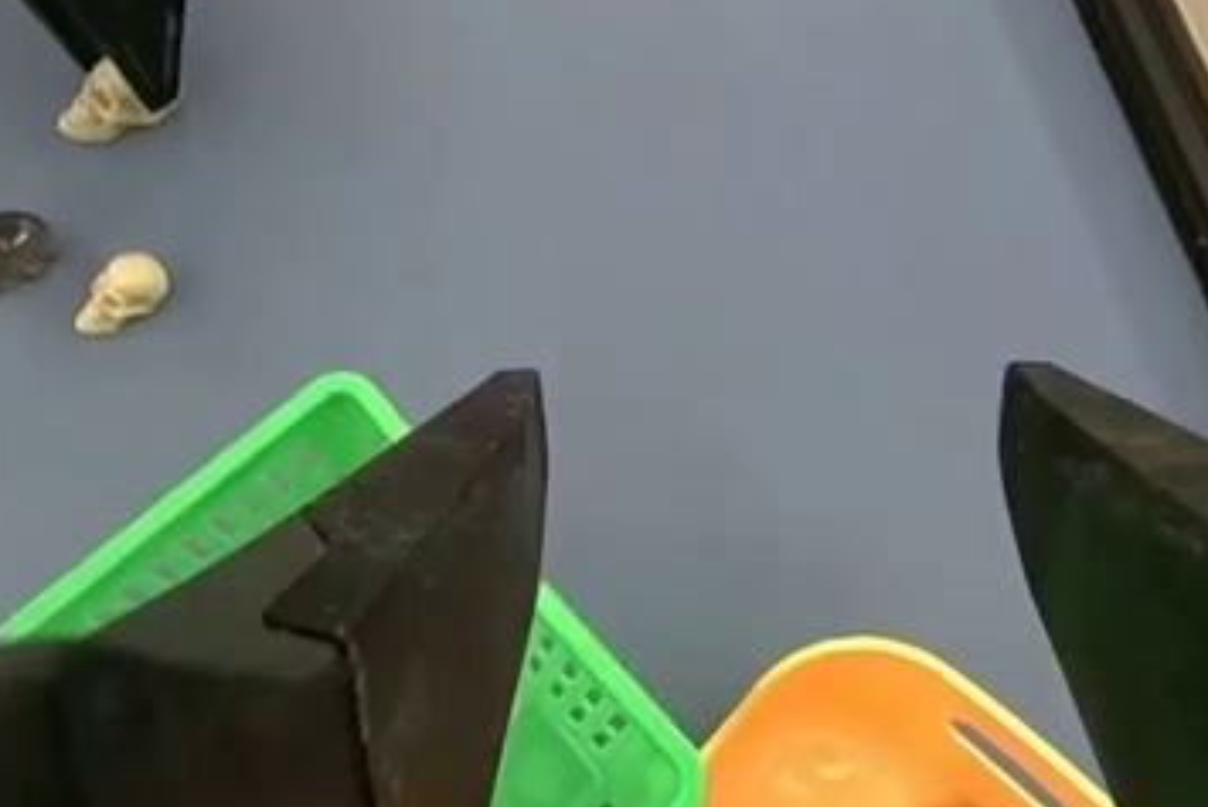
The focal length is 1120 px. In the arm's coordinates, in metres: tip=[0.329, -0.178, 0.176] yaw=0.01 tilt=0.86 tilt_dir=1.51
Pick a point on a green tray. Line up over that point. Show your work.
Green tray: pixel (597, 778)
Where the gripper would land: (653, 672)
Gap right in the image ≈ -0.013 m
Gap up in the image ≈ -0.023 m
Image right, in the arm's axes = (cos(yaw), sin(yaw)) = (cos(0.01), sin(0.01)) = (1.000, 0.010)
Image up, in the arm's axes = (-sin(yaw), cos(yaw)) = (-0.010, 1.000)
Move = gap right · image right + gap up · image up = -0.013 · (1.000, 0.010) + (-0.023) · (-0.010, 1.000) = (-0.013, -0.023) m
Goal = tip + move = (0.329, -0.178) + (-0.013, -0.023) = (0.316, -0.201) m
Distance to move = √((-0.013)² + (-0.023)²) = 0.026 m
Lined up before moving (within 0.02 m)? 0.026 ≥ 0.02, so no
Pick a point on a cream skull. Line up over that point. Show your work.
Cream skull: pixel (131, 287)
Where the gripper would land: (653, 672)
Gap right in the image ≈ -0.134 m
Gap up in the image ≈ 0.087 m
Image right, in the arm's axes = (cos(yaw), sin(yaw)) = (cos(0.01), sin(0.01)) = (1.000, 0.010)
Image up, in the arm's axes = (-sin(yaw), cos(yaw)) = (-0.010, 1.000)
Move = gap right · image right + gap up · image up = -0.134 · (1.000, 0.010) + 0.087 · (-0.010, 1.000) = (-0.135, 0.086) m
Goal = tip + move = (0.329, -0.178) + (-0.135, 0.086) = (0.194, -0.092) m
Distance to move = √((-0.135)² + 0.086²) = 0.160 m
Lined up before moving (within 0.02 m)? 0.160 ≥ 0.02, so no
